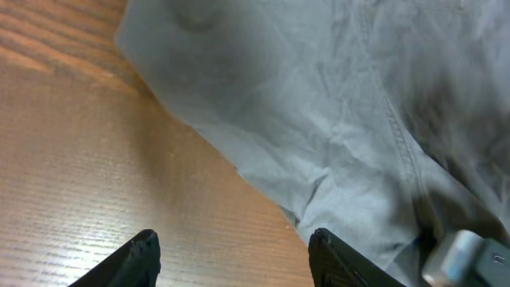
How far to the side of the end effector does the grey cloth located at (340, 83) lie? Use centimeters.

right: 10.1 cm

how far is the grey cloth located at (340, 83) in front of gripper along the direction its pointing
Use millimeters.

roughly 198 mm

